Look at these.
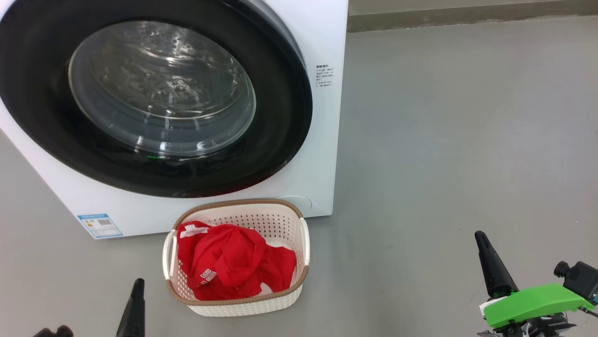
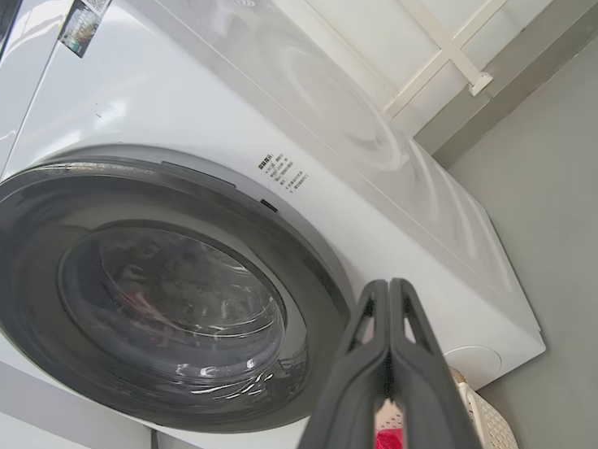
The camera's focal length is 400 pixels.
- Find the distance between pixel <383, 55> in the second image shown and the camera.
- 115.1 cm.
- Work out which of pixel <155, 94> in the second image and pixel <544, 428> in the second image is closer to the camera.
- Pixel <155, 94> in the second image.
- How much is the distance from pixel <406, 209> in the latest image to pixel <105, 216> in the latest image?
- 33.3 cm.
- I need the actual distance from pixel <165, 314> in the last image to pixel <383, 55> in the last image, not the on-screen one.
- 93.6 cm.
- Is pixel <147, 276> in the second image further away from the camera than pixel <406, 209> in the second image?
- Yep.
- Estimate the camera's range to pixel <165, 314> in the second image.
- 61.5 cm.
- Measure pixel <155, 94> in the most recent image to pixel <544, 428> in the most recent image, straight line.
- 62.0 cm.
